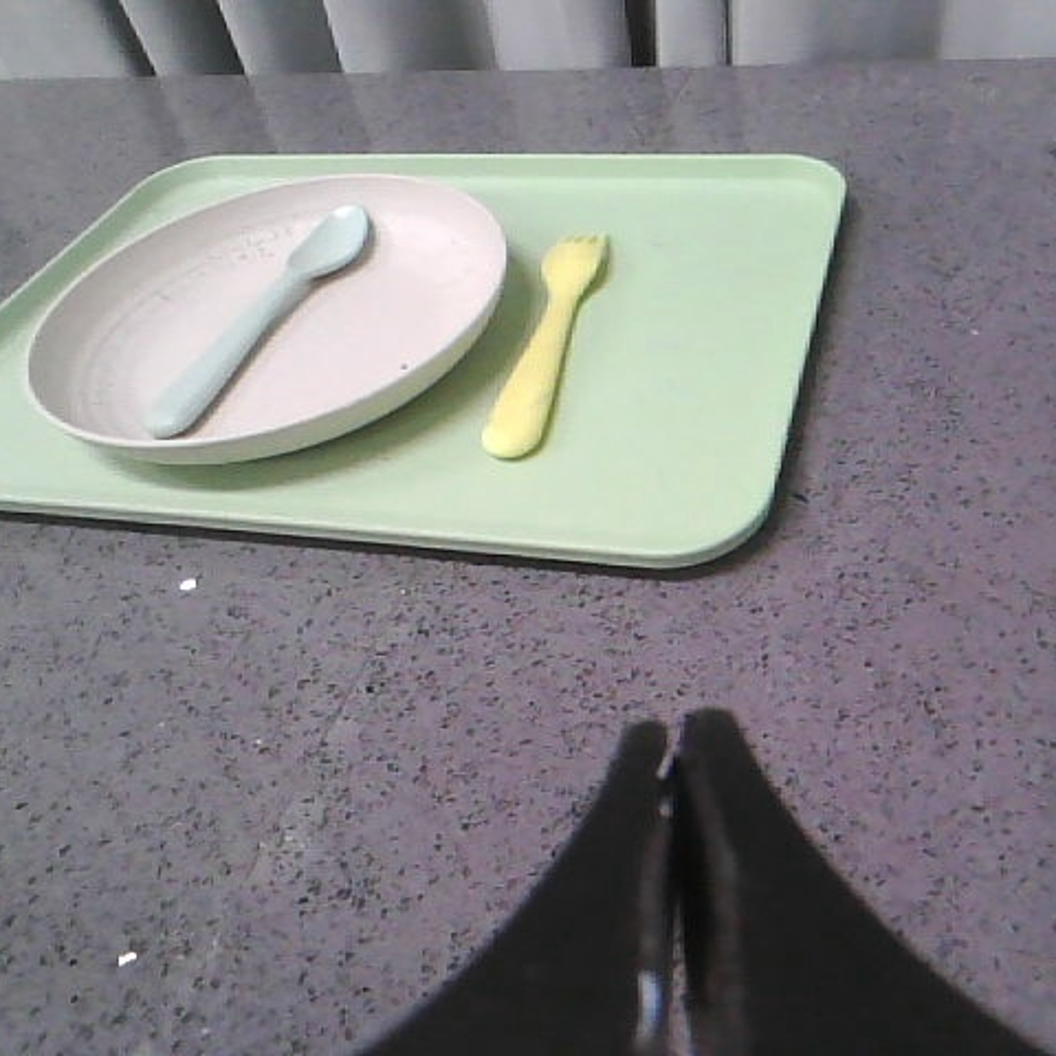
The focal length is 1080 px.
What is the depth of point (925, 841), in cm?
27.5
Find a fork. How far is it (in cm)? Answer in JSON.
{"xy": [520, 412], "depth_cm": 40.9}
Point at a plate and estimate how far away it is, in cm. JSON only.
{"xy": [388, 324], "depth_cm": 46.6}
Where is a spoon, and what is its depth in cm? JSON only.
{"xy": [335, 243], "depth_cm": 50.6}
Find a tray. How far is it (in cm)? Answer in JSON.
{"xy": [652, 474], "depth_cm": 38.4}
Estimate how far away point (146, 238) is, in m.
0.502
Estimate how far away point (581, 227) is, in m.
0.517
